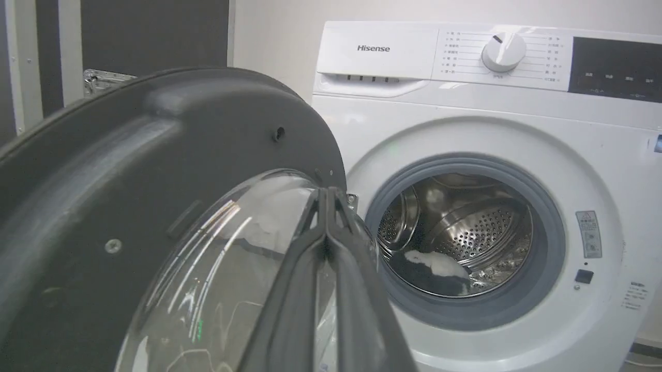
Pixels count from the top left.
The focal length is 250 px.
Query: Between the machine at pixel <465, 119> and pixel <450, 320>, what's the distance? No need to be exact.
Result: approximately 15 inches
Query: what is distance of pixel <534, 137> to the camera
No need to be exact.
Result: approximately 15 inches
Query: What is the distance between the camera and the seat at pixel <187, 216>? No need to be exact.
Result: no seat in this image
